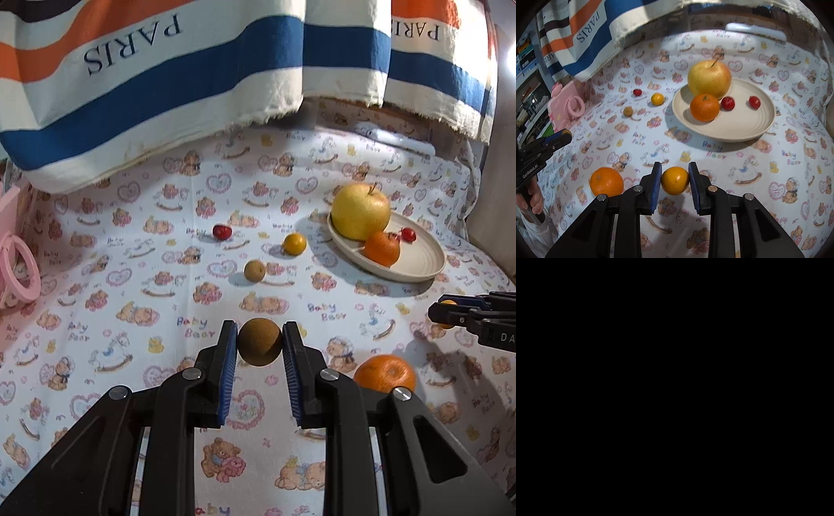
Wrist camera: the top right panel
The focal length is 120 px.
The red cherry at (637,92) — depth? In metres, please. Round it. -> Depth: 0.32 m.
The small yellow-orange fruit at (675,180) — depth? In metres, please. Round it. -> Depth: 0.10 m.
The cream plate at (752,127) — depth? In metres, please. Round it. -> Depth: 0.17 m.
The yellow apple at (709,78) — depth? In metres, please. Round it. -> Depth: 0.19 m.
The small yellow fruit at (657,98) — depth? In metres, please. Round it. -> Depth: 0.26 m.
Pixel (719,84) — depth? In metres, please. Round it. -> Depth: 0.19 m.
